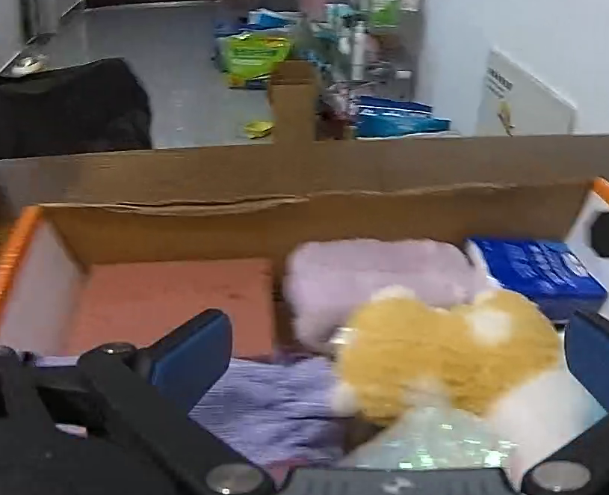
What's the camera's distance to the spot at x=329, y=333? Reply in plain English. In camera coordinates, the spot at x=329, y=333 has a depth of 10.5 inches.
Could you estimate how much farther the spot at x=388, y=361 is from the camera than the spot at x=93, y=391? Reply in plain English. From the viewpoint, the spot at x=388, y=361 is farther than the spot at x=93, y=391 by approximately 5.0 inches.
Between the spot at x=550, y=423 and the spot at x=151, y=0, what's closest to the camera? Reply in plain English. Of the spot at x=151, y=0 and the spot at x=550, y=423, the one nearer the lens is the spot at x=550, y=423.
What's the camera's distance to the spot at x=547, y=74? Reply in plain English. From the lens, the spot at x=547, y=74 is about 43.3 inches away.
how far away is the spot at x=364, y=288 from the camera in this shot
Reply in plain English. The spot at x=364, y=288 has a depth from the camera of 10.9 inches.
